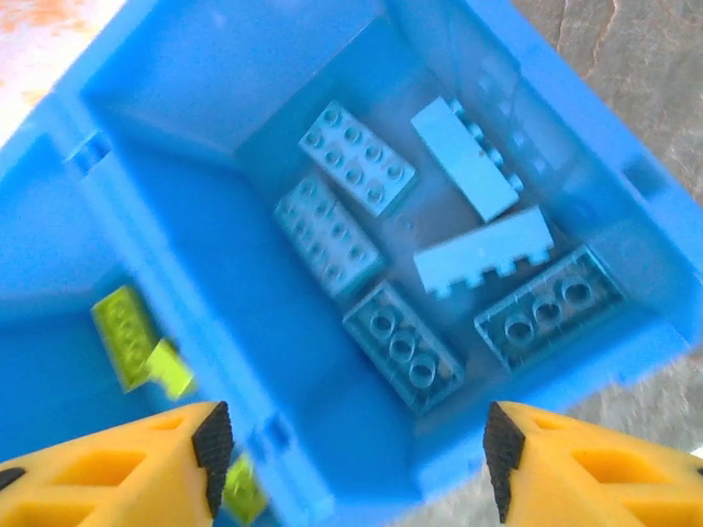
Drawing a vertical line through the light blue lego at pixel (462, 258), how many of the lime green lego at pixel (127, 334) and the light blue lego at pixel (462, 258) lie strictly to its left in the picture: one or none?
Answer:
one
Is it false that the light blue brick at pixel (467, 164) sits right of the photo's centre?
Answer:
no
For a person standing opposite the camera and facing it, which side of the lime green lego at pixel (127, 334) is the light blue lego at pixel (462, 258) on from their point of view, right or left?
Answer:
left
